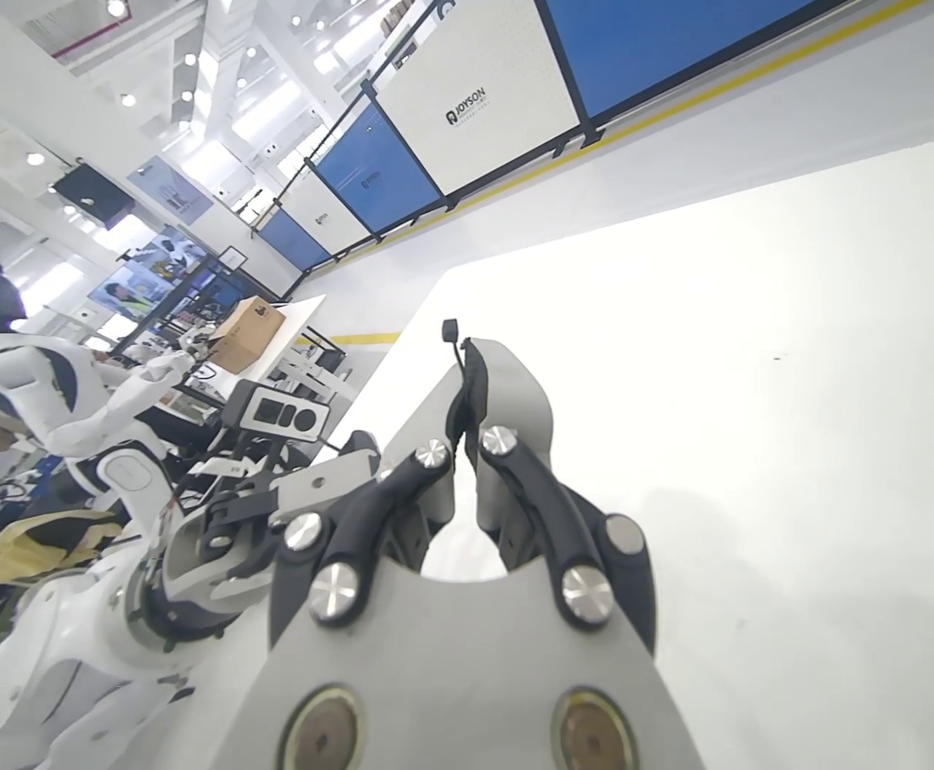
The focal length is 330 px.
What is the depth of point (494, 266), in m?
0.579
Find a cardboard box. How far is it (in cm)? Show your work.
Position in the image: (254, 321)
Edge pixels: (219, 366), (270, 305)
Span in the image = sqrt((270 - 219)**2 + (366 - 305)**2) = 80 px
Actual span ~ 37.1 cm
Depth = focal length * actual span / span in the image = 330 * 37.1 / 80 = 153.0 cm
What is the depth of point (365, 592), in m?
0.059
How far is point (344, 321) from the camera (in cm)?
301.9
